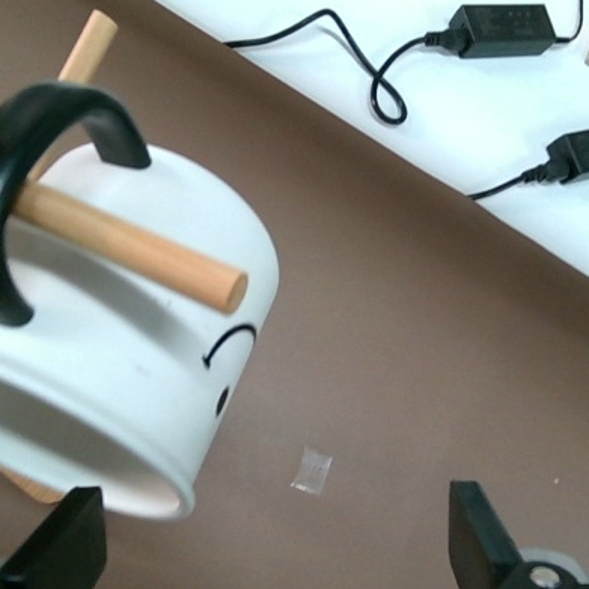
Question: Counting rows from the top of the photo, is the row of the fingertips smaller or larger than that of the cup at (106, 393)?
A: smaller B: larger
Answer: B: larger

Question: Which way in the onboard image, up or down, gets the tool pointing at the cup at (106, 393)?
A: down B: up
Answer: B: up

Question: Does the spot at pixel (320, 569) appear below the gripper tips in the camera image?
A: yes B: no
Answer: A: yes

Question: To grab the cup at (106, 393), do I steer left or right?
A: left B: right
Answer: A: left

